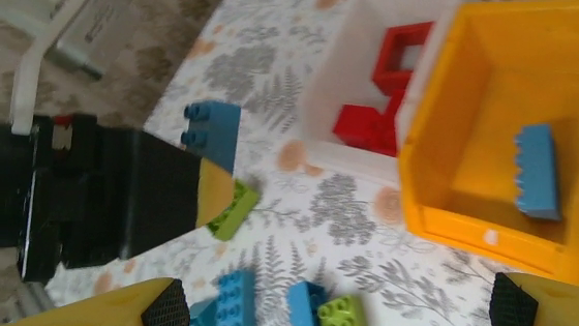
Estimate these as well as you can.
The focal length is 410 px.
What's the forward offset of the white bin seen at (352,68) from the fingertips along the tool axis in metres? Answer in a sentence.
Answer: The white bin seen at (352,68) is 0.329 m ahead.
What's the forward offset of the yellow bin seen at (465,99) from the fingertips along the tool axis in metres? Answer in a sentence.
Answer: The yellow bin seen at (465,99) is 0.241 m ahead.
How much left-right adjustment before the fingers are lined up with the white bin seen at (352,68) in metres? Tell me briefly.
Answer: 0.020 m right, approximately.
